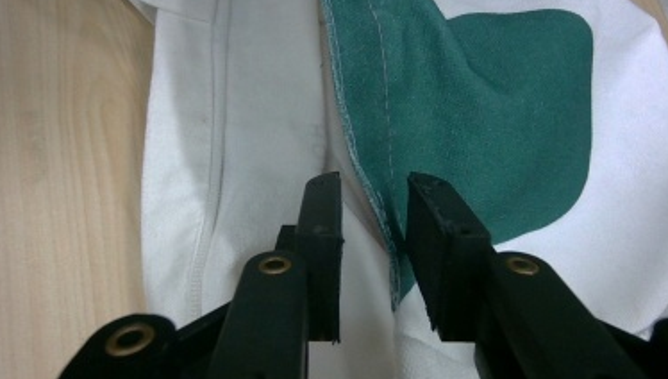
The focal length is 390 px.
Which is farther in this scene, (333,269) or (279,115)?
(279,115)

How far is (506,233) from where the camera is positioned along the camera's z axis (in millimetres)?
134

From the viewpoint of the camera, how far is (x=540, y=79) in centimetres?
13.7

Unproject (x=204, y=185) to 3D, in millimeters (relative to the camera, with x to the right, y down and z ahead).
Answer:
(-55, -2, 167)

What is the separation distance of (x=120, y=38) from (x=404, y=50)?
18.0cm

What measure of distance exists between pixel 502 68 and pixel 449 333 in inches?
3.86

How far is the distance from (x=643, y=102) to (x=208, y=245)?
0.650ft

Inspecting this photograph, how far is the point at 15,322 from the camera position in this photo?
0.16m

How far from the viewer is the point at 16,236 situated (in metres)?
0.17

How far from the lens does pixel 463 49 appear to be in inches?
5.09

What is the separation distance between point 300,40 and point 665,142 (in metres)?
0.18

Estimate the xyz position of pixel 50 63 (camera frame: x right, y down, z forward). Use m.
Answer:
(-0.145, -0.064, 0.198)

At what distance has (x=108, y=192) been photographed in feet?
0.60

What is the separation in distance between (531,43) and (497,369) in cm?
12.1

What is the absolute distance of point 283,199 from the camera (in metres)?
0.17

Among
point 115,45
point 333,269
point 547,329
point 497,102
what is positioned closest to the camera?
point 547,329

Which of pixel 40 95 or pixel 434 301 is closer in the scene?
pixel 434 301

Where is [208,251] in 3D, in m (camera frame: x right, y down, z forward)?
(-0.050, 0.025, 0.157)

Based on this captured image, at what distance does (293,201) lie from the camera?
0.17 m

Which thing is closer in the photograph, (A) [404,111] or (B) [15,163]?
(A) [404,111]

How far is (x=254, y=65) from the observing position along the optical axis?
20.2cm

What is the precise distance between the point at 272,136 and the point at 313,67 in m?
0.07

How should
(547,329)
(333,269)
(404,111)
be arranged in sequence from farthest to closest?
(404,111) > (333,269) > (547,329)
